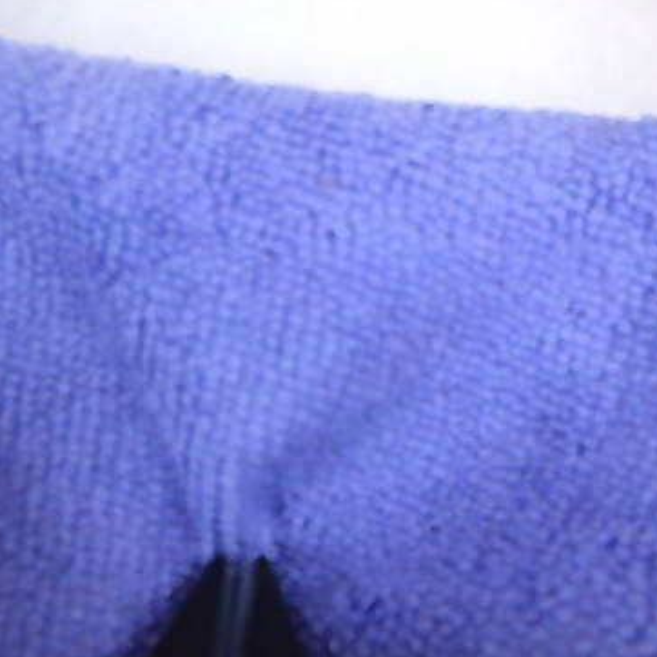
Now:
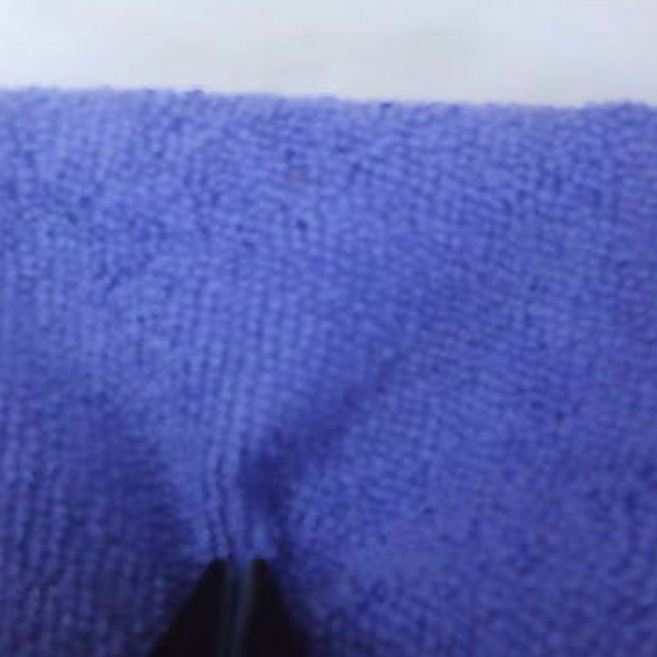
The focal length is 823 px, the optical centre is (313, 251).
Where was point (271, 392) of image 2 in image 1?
moved
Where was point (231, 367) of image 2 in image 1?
moved
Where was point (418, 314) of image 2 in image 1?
moved
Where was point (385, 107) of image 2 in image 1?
moved
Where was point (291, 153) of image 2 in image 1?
moved
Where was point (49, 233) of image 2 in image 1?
moved
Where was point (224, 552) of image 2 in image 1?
moved
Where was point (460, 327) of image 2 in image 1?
moved
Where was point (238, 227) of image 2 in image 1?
moved
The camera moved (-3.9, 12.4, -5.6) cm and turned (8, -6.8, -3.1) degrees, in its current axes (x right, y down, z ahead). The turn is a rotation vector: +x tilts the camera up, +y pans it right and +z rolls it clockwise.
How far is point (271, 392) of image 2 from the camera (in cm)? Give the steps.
Match in image 1: it moved, so can't triangulate
Depth ≈ 10.4 cm
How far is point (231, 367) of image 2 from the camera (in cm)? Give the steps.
Match in image 1: it moved, so can't triangulate
Depth ≈ 10.4 cm
